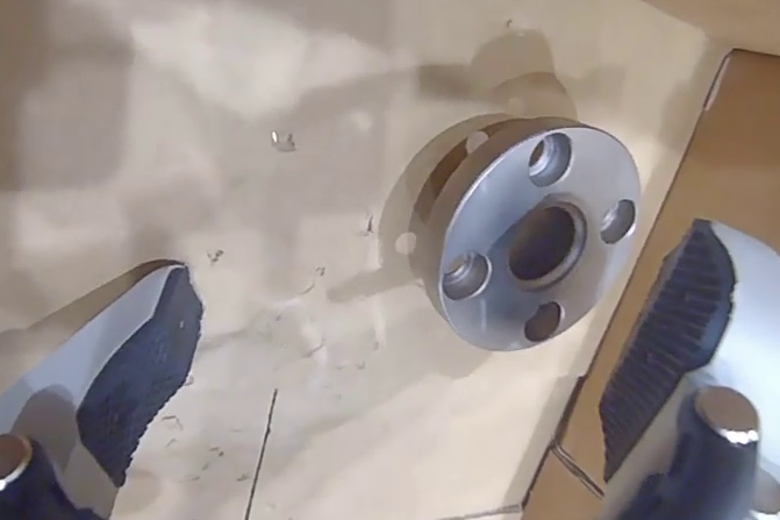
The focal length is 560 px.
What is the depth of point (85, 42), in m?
0.098
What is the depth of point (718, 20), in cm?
13.4
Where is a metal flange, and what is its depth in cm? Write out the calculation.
Location: (543, 251)
Endpoints: (473, 343), (582, 125)
Size in pixels = √((582 − 473)² + (343 − 125)²) = 244 px
Real size ≈ 5.7 cm
Depth = focal length × real size / size in pixels = 560 × 5.7 / 244 = 13.1 cm
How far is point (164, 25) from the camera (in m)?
0.102
